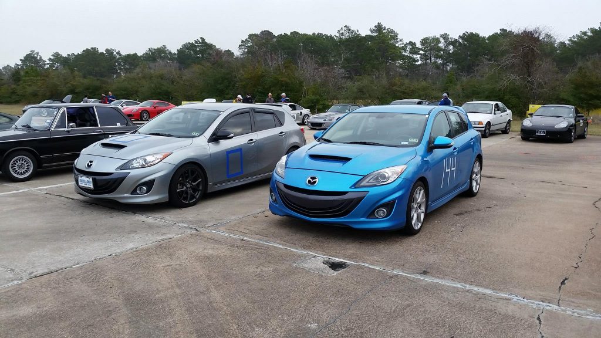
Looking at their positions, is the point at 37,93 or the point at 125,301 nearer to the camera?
the point at 125,301

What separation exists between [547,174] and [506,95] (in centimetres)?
2887

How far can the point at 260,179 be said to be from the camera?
8.62 m

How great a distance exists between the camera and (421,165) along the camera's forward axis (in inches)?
228

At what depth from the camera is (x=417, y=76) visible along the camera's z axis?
72.9 metres

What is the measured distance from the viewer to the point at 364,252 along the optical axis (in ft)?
16.9

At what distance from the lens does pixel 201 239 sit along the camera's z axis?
554 cm

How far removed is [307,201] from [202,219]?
1.73 metres

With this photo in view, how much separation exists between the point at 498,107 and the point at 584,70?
18024mm

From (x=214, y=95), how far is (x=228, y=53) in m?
24.2

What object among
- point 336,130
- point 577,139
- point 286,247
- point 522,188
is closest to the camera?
point 286,247

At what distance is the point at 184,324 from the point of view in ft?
11.5

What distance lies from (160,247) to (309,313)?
2245 mm

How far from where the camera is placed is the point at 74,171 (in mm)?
7285

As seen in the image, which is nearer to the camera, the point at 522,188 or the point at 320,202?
the point at 320,202

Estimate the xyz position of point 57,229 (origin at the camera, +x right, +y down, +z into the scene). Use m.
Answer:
(-3.05, 0.76, 5.93)

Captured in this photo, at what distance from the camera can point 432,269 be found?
4.66m

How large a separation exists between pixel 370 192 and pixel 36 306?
337 cm

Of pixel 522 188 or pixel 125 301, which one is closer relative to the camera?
pixel 125 301

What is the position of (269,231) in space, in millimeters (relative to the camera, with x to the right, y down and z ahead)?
(-384, 780, 5895)

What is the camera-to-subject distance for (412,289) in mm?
4156

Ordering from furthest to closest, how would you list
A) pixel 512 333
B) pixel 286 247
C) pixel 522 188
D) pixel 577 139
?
pixel 577 139
pixel 522 188
pixel 286 247
pixel 512 333

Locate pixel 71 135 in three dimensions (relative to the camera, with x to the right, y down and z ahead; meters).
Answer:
(-4.81, -0.71, 9.95)
